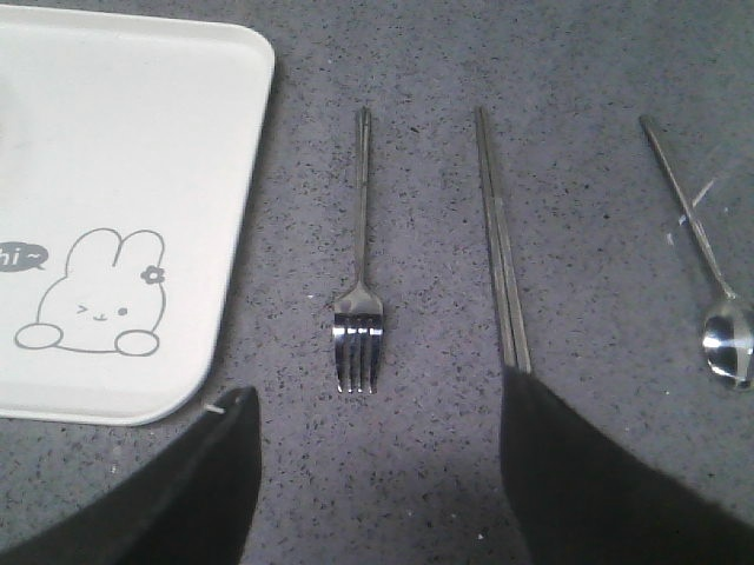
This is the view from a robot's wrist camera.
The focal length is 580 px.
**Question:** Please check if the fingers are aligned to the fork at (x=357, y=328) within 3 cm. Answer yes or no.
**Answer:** no

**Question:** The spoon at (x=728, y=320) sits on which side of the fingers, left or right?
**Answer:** right

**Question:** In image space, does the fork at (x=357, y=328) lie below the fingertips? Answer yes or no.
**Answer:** no

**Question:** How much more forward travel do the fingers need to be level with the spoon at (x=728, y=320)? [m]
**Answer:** roughly 0.17 m

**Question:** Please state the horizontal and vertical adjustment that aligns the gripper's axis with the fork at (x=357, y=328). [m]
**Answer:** 0.01 m to the left / 0.06 m down

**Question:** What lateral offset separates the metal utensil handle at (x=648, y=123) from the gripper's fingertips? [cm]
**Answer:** 17 cm to the right

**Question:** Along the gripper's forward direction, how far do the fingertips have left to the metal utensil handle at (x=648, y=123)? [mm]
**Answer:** roughly 288 mm

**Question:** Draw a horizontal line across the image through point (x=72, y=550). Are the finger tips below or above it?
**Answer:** above

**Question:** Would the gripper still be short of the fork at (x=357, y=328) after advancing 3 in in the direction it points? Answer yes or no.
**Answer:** yes

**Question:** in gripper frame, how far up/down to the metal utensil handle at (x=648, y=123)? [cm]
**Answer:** 3 cm up

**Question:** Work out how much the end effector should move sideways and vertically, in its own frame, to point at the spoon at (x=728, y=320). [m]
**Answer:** 0.17 m to the right / 0.06 m down

